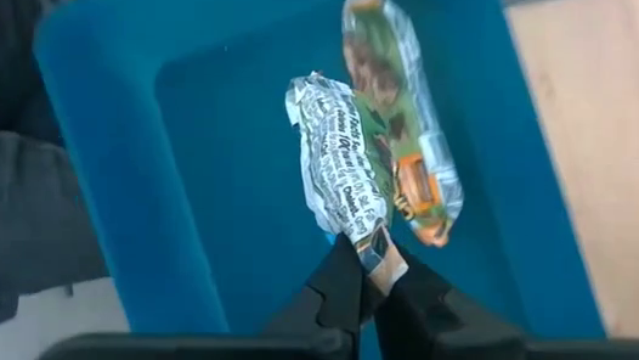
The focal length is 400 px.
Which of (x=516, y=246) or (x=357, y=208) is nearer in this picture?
(x=357, y=208)

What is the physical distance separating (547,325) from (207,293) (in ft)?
0.618

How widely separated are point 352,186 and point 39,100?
65.2 cm

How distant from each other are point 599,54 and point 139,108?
251 millimetres

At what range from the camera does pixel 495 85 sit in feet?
0.564

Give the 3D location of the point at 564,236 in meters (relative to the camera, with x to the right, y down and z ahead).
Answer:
(0.098, 0.023, 0.154)

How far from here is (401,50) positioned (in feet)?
0.630

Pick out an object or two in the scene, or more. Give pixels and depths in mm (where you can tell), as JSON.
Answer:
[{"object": "crinkly silver-wrapped granola bar", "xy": [337, 170]}, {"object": "dark blue plastic tray", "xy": [112, 133], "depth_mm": 195}]

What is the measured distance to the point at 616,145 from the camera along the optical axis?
0.203 metres

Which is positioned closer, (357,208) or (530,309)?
(357,208)

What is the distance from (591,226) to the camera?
0.207 m

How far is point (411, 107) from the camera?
7.49 inches

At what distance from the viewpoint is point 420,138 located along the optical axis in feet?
0.621

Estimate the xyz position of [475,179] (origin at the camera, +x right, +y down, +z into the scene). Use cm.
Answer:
(8.5, 0.0, 21.3)

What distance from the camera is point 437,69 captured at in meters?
0.212

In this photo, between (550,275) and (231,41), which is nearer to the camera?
(550,275)

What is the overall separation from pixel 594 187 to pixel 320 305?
0.207 metres

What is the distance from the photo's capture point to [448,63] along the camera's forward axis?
0.210 meters
